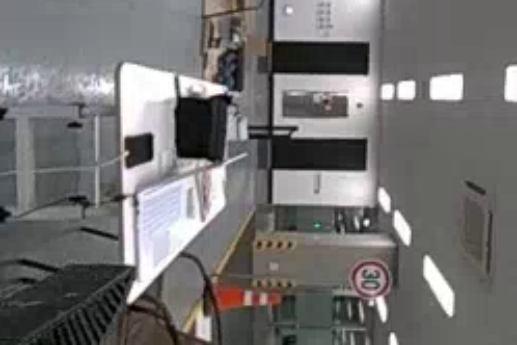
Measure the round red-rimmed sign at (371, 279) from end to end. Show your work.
True span ≈ 46.7 cm
Edge pixels: (351, 279), (391, 279)
Span in the image = 391 − 351 = 40 px
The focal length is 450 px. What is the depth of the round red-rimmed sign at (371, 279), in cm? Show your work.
Distance = focal length × true span ÷ span in the image = 450 × 46.7 ÷ 40 = 525.4 cm
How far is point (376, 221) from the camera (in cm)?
914.4
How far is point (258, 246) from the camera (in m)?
7.637
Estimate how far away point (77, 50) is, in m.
2.191
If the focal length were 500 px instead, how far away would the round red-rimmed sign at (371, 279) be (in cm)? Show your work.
Distance = focal length × true span ÷ span in the image = 500 × 46.7 ÷ 40 = 583.8 cm
